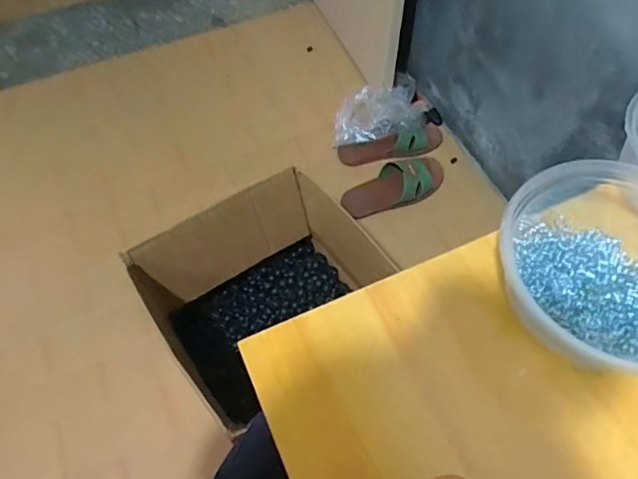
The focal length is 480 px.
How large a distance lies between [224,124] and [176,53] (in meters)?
0.185

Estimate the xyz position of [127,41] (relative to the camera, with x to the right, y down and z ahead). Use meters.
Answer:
(-0.512, -0.530, 1.276)

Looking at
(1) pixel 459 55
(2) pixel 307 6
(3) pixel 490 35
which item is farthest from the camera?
(2) pixel 307 6

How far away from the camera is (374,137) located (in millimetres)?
999

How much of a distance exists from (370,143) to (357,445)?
2.589 feet

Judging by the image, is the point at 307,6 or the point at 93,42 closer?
the point at 93,42

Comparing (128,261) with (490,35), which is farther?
(490,35)

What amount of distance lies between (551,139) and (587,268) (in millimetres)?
550

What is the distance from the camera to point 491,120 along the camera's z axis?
0.930 meters

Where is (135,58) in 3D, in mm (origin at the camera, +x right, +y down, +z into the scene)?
(-395, -390, 1028)

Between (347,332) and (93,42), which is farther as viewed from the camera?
(93,42)

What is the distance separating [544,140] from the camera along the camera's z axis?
810mm

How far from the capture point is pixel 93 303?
2.820ft

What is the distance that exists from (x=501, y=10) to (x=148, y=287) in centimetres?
71.0

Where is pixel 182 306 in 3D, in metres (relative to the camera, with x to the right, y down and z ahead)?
(-0.209, 0.103, 0.732)

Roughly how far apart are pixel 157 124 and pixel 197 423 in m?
0.632

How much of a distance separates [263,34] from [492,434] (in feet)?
3.561

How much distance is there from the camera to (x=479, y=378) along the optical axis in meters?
0.313

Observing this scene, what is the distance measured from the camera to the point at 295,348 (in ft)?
1.027

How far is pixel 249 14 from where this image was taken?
1278 millimetres

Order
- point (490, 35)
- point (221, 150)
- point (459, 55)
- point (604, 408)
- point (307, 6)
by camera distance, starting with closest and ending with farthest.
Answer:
1. point (604, 408)
2. point (490, 35)
3. point (459, 55)
4. point (221, 150)
5. point (307, 6)

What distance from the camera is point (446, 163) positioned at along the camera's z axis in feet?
3.339

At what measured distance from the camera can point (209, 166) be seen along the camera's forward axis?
3.611 feet
